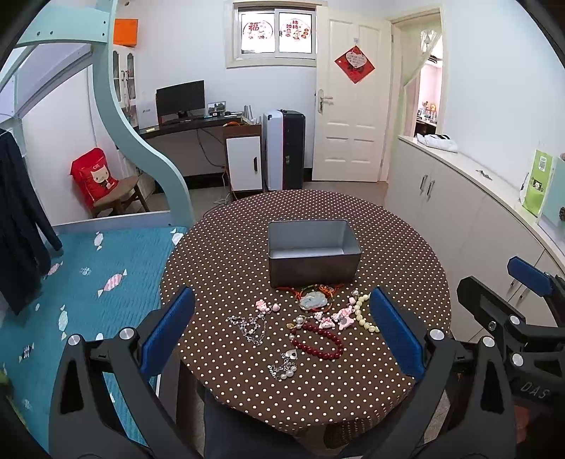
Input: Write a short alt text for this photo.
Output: Robot arms at a dotted round table holding jewellery and a grey bin.
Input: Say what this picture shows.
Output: A robot's black and blue gripper arms reach toward a round table with a grey bin and several pieces of beaded jewellery on it, in a white-walled room.
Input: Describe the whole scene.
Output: A round table with a brown, white-dotted cover stands in the middle of a room, with a grey bin and scattered beaded jewellery on top and black and blue robot arms at the near side. Behind it are a desk with a monitor, a dark suitcase and a white door with a red decoration. White cabinets line the right side, and a blue surface with a fish pattern is on the left.
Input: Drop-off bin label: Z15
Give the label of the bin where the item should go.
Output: Z15
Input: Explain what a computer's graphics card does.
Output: It processes and produces the images that are shown on the screen.
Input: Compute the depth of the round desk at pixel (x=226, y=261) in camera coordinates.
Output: About 40.0 cm
